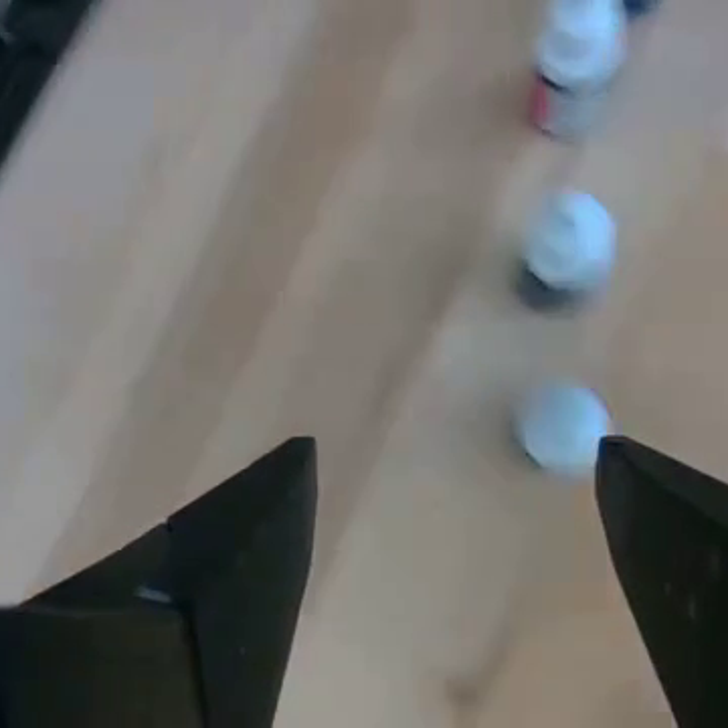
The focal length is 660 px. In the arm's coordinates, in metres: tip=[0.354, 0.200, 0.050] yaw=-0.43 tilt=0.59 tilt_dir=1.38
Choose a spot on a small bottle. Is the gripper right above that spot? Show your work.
Small bottle: at (585, 37)
Going straight down, the gripper lands at: (490, 484)
Offset right in the picture ≈ 0.025 m
Offset up in the picture ≈ 0.093 m
Picture right, in the arm's axes = (cos(yaw), sin(yaw)) = (cos(-0.43), sin(-0.43)) = (0.909, -0.417)
Picture up, in the arm's axes = (-sin(yaw), cos(yaw)) = (0.417, 0.909)
Move = offset right · picture right + offset up · picture up = 0.025 · (0.909, -0.417) + 0.093 · (0.417, 0.909) = (0.062, 0.074) m
Target = tip + move = (0.354, 0.200) + (0.062, 0.074) = (0.416, 0.274) m
Distance to move = √(0.062² + 0.074²) = 0.097 m
Lined up (within 0.02 m)? 0.097 ≥ 0.02, so no
